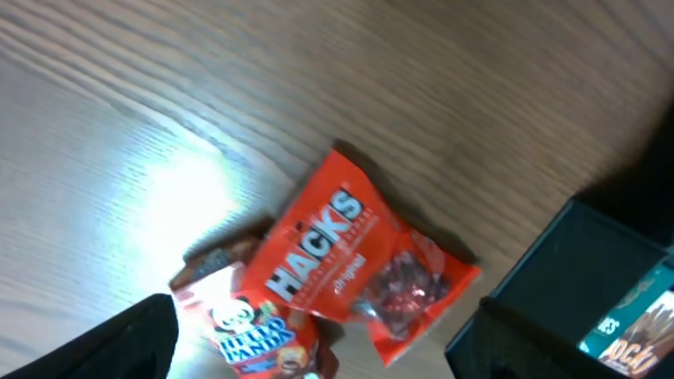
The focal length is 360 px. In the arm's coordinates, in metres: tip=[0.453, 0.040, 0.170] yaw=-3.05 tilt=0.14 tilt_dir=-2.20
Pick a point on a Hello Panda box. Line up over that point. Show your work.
Hello Panda box: pixel (265, 337)
Spot straight below the gripper: (297, 148)
Offset right in the image ~ -0.026 m
Offset up in the image ~ -0.135 m
Image right, in the arm's axes = (cos(yaw), sin(yaw)) = (cos(-3.05), sin(-3.05)) = (-0.996, -0.091)
Image up, in the arm's axes = (-sin(yaw), cos(yaw)) = (0.091, -0.996)
Move = offset right * image right + offset up * image up = -0.026 * (-0.996, -0.091) + (-0.135) * (0.091, -0.996) = (0.014, 0.137) m
Target = tip + move = (0.453, 0.040) + (0.014, 0.137) = (0.467, 0.177) m
Distance to move = sqrt(0.014**2 + 0.137**2) = 0.138 m
Lined up before moving (within 0.02 m)? 0.138 >= 0.02, so no
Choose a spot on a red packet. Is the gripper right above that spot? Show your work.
Red packet: pixel (344, 265)
Spot straight below the gripper: (297, 148)
Offset right in the image ~ 0.031 m
Offset up in the image ~ -0.076 m
Image right, in the arm's axes = (cos(yaw), sin(yaw)) = (cos(-3.05), sin(-3.05)) = (-0.996, -0.091)
Image up, in the arm's axes = (-sin(yaw), cos(yaw)) = (0.091, -0.996)
Move = offset right * image right + offset up * image up = 0.031 * (-0.996, -0.091) + (-0.076) * (0.091, -0.996) = (-0.038, 0.073) m
Target = tip + move = (0.453, 0.040) + (-0.038, 0.073) = (0.415, 0.113) m
Distance to move = sqrt((-0.038)**2 + 0.073**2) = 0.082 m
Lined up (within 0.02 m)? 0.082 >= 0.02, so no
